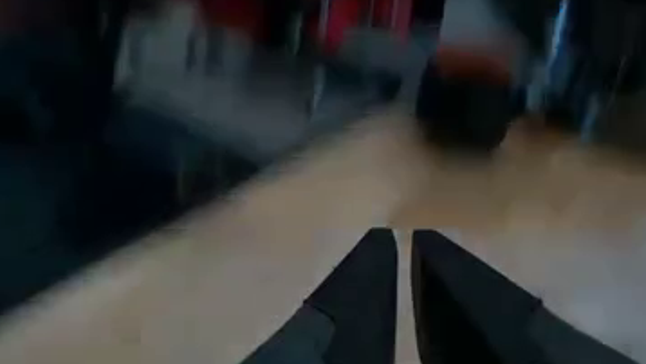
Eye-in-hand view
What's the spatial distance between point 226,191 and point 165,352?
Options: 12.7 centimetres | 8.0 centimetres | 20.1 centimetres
20.1 centimetres

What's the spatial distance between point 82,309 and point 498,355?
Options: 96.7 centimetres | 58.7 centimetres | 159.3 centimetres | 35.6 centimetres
35.6 centimetres

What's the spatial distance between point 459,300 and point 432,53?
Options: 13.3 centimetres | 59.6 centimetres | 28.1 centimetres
59.6 centimetres

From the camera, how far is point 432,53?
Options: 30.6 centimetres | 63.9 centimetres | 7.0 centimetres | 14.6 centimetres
63.9 centimetres

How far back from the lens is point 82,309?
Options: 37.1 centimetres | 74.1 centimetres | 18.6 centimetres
37.1 centimetres

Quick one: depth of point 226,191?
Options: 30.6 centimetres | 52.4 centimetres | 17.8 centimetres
52.4 centimetres

